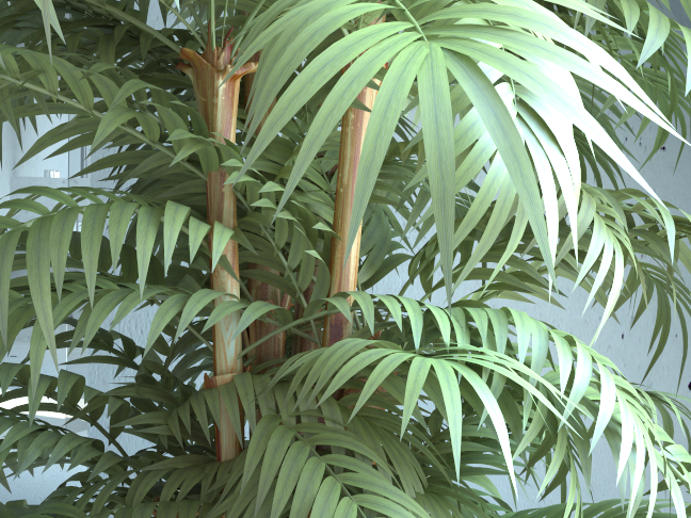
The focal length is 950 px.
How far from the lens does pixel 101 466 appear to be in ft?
2.49

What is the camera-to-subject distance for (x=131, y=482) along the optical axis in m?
0.83

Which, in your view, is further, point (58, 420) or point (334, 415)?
point (58, 420)

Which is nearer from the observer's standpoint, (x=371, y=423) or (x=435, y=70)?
(x=435, y=70)

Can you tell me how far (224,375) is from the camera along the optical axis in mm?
749

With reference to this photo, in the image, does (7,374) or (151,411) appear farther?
(151,411)

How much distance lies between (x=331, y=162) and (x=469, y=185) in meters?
0.21

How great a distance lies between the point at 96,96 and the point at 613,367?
1.43ft

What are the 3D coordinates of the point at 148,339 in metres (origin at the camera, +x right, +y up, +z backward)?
(-0.14, -0.06, -0.69)

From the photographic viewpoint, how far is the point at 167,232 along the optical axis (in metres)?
0.65

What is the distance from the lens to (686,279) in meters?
1.92

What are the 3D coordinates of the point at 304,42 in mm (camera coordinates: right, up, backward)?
(-16, 85, -371)

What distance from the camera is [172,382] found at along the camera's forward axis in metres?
0.86

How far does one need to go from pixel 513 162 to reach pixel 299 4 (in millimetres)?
188

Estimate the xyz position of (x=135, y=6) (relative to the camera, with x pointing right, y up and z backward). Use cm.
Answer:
(-40, 49, -182)

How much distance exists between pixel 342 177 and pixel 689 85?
0.26 metres

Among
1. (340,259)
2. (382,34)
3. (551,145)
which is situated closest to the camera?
(382,34)

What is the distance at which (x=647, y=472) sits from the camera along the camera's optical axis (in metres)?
1.94

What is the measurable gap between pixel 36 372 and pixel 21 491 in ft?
4.41

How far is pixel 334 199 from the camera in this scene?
833 mm

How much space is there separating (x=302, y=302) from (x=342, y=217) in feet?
0.25

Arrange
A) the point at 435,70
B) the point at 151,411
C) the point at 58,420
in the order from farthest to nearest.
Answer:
the point at 58,420
the point at 151,411
the point at 435,70

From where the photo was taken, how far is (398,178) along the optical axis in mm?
863
